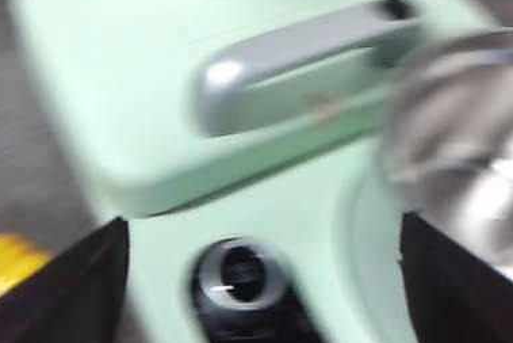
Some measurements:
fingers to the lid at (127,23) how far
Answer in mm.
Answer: ~238 millimeters
